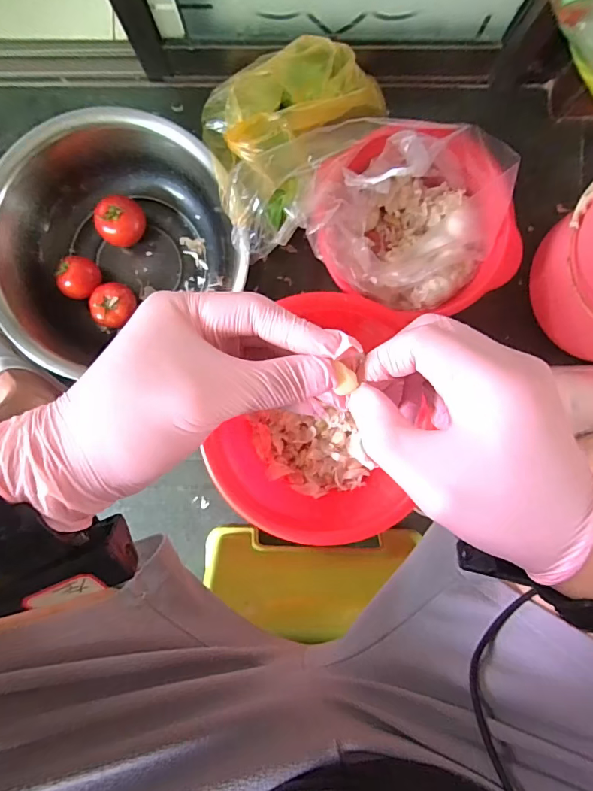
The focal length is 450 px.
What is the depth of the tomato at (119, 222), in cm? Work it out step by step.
Edges: (93, 221), (146, 221)
True size ≈ 8.3 cm
Size in pixels = 146 - 93 = 53 px
Distance from the camera = focal length * true size / size in pixels = 450 * 8.3 / 53 = 70.5 cm
